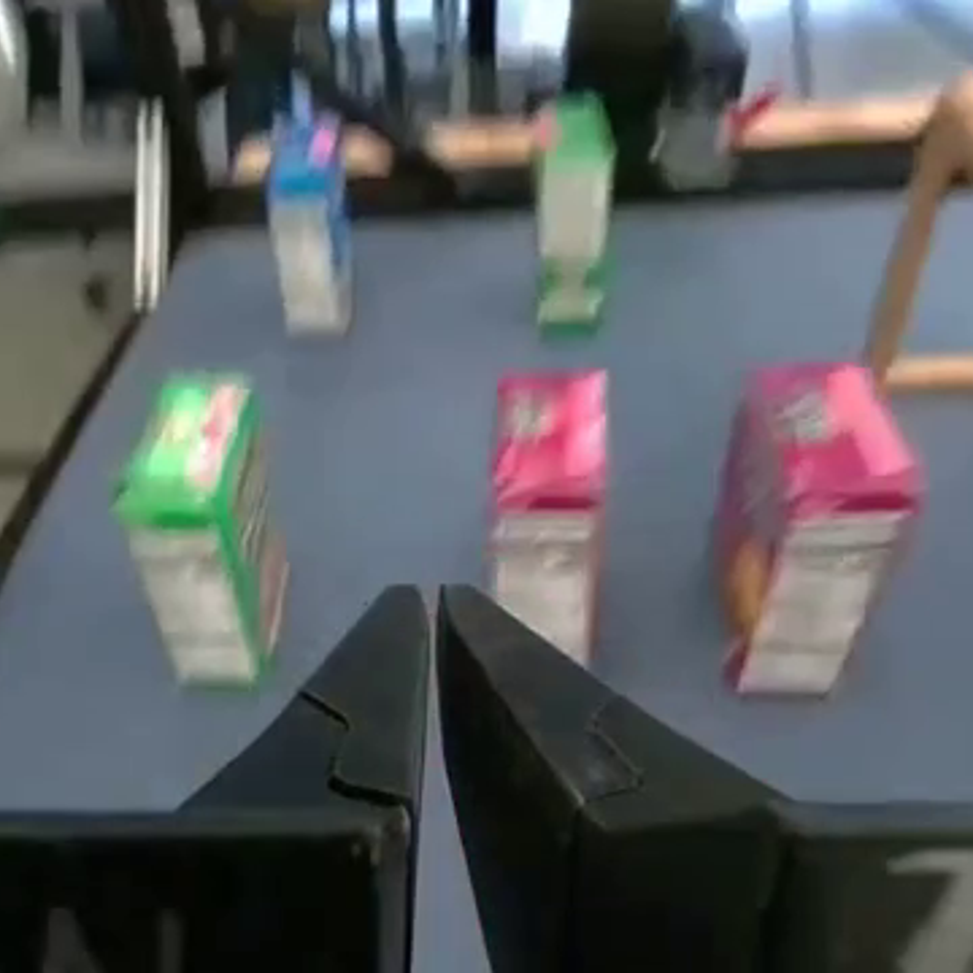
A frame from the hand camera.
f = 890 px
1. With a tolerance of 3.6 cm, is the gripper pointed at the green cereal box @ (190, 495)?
no
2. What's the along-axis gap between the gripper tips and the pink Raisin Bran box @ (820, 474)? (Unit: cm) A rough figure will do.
14 cm
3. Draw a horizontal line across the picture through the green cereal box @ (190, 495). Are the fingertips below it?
yes
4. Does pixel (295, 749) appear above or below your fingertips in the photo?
below
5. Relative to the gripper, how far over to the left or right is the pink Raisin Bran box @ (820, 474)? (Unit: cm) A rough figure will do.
right by 12 cm
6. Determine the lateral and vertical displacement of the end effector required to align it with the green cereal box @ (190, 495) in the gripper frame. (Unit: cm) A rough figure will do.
left by 6 cm, down by 4 cm
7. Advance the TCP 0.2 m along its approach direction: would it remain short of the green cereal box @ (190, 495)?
no
